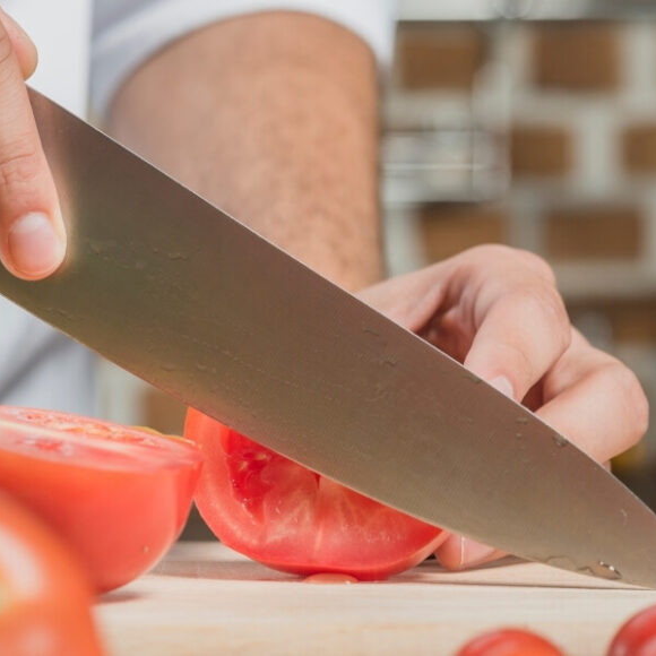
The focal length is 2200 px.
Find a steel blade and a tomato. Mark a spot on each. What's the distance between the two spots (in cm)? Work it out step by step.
Steel blade: pixel (275, 351), depth ≈ 52.9 cm
Tomato: pixel (298, 511), depth ≈ 55.0 cm
Gap in the image plane ≈ 4.1 cm
Depth gap = 55.0 − 52.9 = 2.1 cm
Total distance = √(gap in the image plane² + depth gap²) = √(4.1² + 2.1²) = 4.6 cm
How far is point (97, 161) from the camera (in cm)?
51.5
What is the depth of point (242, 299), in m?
0.525
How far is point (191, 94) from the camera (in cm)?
74.0
